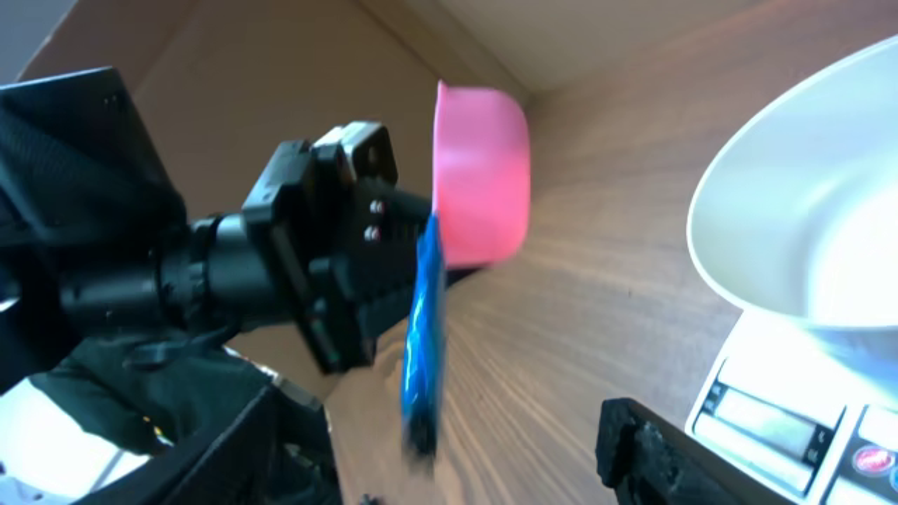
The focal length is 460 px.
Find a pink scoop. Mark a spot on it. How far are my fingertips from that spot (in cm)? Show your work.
Where the fingertips would meet: at (443, 418), depth ≈ 9.5 cm
Pink scoop: at (481, 139), depth ≈ 16.3 cm
Forward = object depth - fingertip depth = 16.3 - 9.5 = 6.8 cm
Right of the fingertips ≈ 1.4 cm
Down from the fingertips ≈ -7.5 cm
Distance = √(forward² + right² + down²) = √(6.8² + 1.4² + (-7.5)²) = 10.2 cm
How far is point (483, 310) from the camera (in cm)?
62.0
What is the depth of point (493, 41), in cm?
90.8
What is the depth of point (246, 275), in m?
0.196
